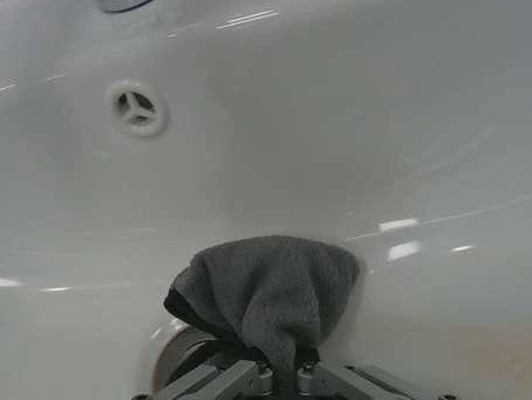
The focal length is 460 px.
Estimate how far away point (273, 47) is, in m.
0.19
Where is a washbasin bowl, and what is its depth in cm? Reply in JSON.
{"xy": [432, 120], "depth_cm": 19.0}
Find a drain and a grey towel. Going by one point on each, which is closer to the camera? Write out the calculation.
Drain: pixel (137, 108), depth ≈ 21.6 cm
Grey towel: pixel (270, 294), depth ≈ 18.3 cm
Depths: 18.3 < 21.6
Answer: grey towel
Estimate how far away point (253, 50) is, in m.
0.19
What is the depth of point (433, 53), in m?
0.17
